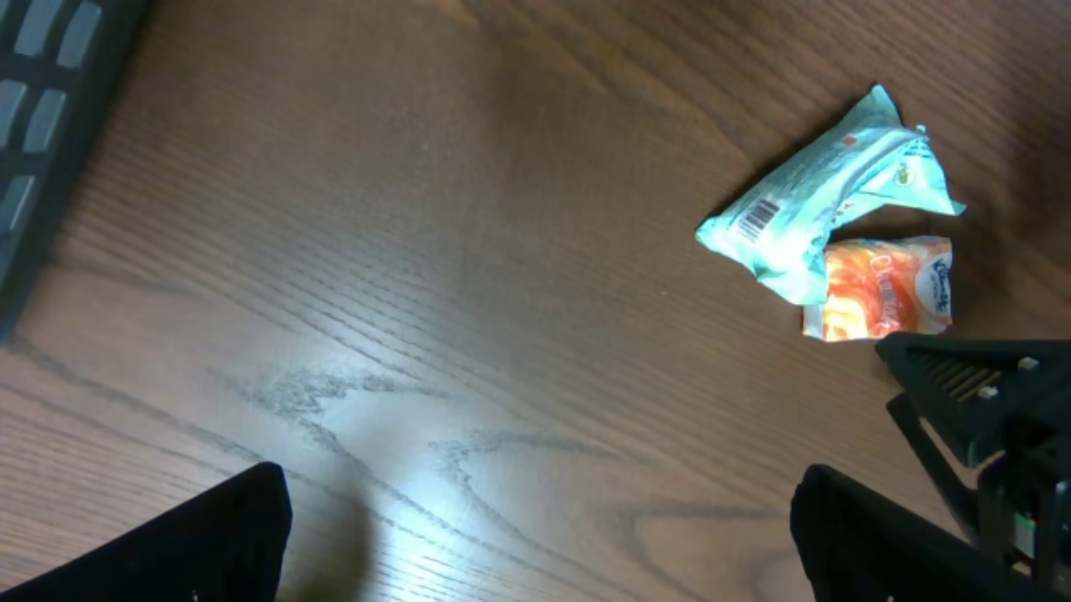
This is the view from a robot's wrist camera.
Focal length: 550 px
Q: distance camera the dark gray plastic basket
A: Roughly 0.218 m
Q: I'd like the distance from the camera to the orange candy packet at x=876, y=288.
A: Roughly 0.290 m
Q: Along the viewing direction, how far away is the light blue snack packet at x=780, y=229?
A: Roughly 0.271 m
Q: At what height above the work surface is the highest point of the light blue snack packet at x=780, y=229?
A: Roughly 0.049 m
